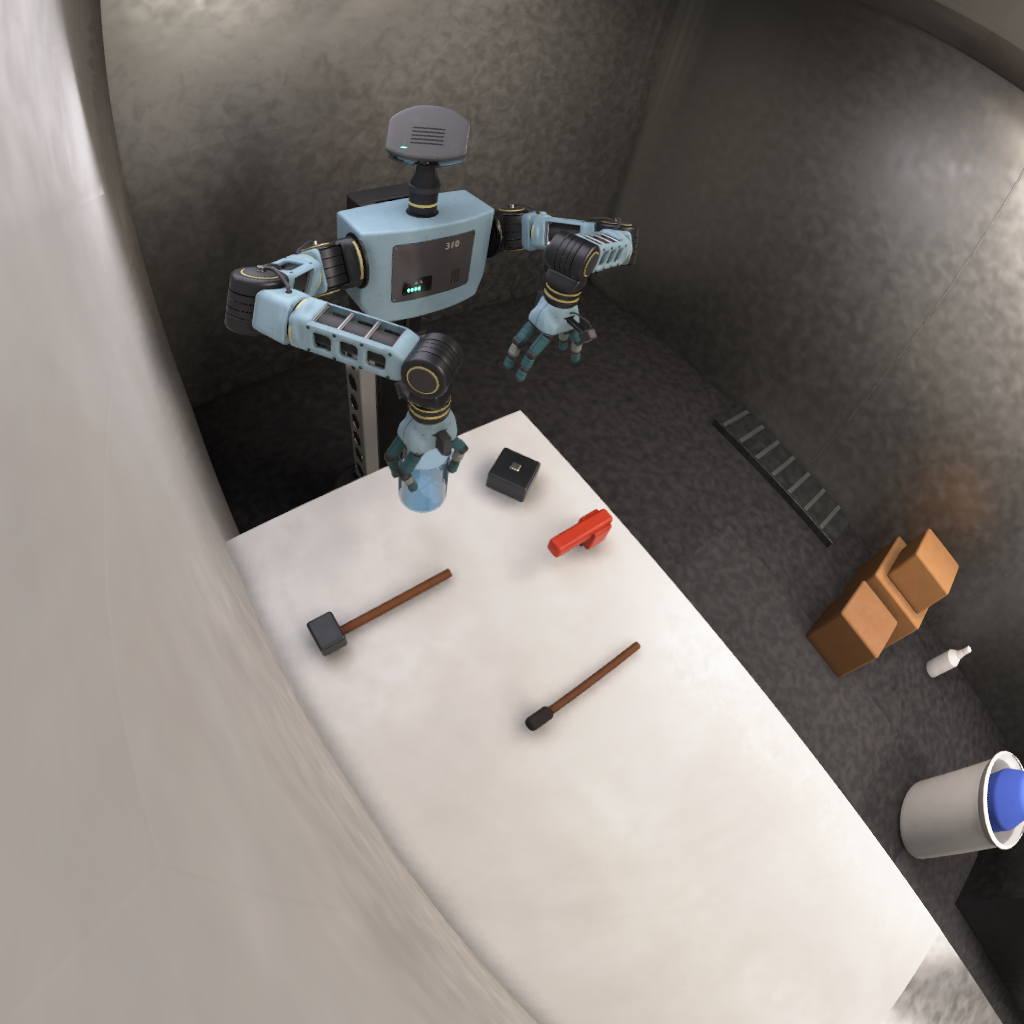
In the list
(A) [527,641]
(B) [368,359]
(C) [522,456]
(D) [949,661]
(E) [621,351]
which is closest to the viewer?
(B) [368,359]

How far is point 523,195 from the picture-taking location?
246.9cm

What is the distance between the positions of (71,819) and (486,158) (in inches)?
108.15

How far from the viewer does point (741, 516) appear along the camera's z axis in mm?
2428

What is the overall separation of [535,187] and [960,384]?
2389 millimetres

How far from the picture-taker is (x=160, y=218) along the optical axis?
1.437 metres

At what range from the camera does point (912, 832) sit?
1506 millimetres

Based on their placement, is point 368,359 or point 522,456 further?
point 522,456

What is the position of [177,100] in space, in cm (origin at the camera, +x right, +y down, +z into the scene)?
(-115.4, -142.0, 112.4)

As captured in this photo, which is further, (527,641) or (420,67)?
(420,67)

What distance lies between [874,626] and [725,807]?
158.8 centimetres

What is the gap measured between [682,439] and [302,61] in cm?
250.4

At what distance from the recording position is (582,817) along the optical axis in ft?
2.531

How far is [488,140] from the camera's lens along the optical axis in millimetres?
2058

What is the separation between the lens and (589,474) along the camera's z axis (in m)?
2.397

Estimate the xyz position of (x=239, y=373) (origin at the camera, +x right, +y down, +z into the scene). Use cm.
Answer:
(-134.9, -68.6, 227.1)

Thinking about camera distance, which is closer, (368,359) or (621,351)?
(368,359)

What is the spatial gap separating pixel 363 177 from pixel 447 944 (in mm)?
2482

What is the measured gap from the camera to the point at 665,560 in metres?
2.202

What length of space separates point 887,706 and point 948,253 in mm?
2122

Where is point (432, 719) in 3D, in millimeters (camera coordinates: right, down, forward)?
(-135, 353, 829)

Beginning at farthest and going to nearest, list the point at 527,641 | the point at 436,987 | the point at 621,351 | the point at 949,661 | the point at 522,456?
the point at 621,351 → the point at 949,661 → the point at 522,456 → the point at 527,641 → the point at 436,987

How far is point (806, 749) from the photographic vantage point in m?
0.889
